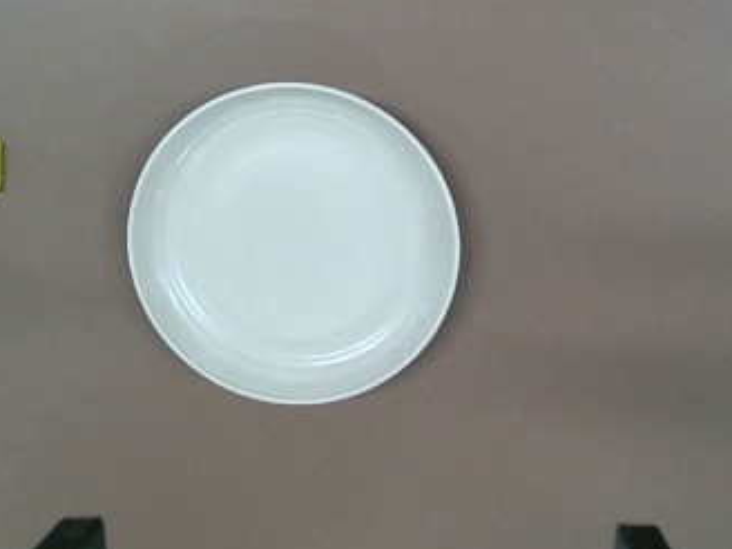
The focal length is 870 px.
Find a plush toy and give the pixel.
I don't see any plush toy in this image.
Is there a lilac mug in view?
nope
From the camera, how far is the spot at pixel <530, 5>? Reply in plain English.
The spot at pixel <530, 5> sits about 49.2 centimeters away.
Find the empty beige plate and give the pixel.
<295, 246>
If I'm looking through this camera, how far away is the spot at pixel <387, 255>? Reply in plain English.
It's about 53.6 centimeters away.
